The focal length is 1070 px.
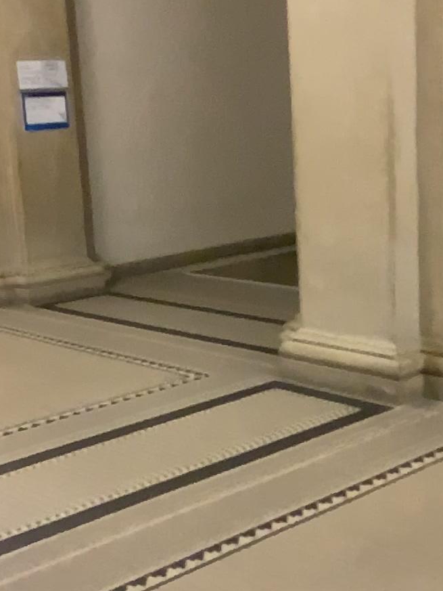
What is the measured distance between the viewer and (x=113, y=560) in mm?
3505

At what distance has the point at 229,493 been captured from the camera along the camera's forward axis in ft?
13.2

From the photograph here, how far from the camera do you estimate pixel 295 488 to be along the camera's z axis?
13.2 feet

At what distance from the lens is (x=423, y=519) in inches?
145
